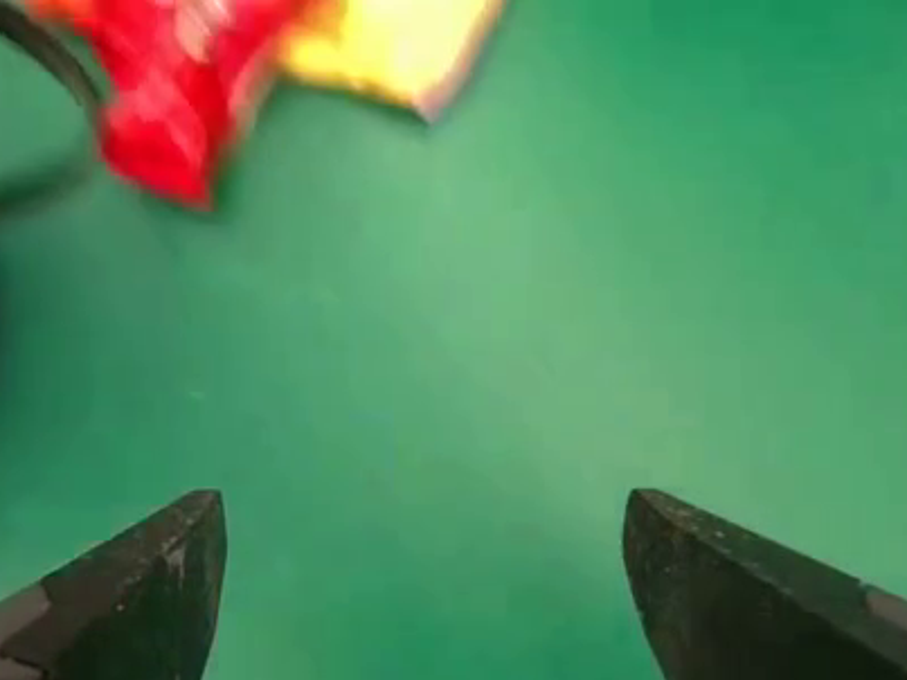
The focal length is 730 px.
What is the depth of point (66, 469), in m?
0.201
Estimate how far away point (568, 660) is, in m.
0.162
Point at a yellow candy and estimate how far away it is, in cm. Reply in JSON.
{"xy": [385, 48], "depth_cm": 20.3}
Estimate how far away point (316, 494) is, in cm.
18.4
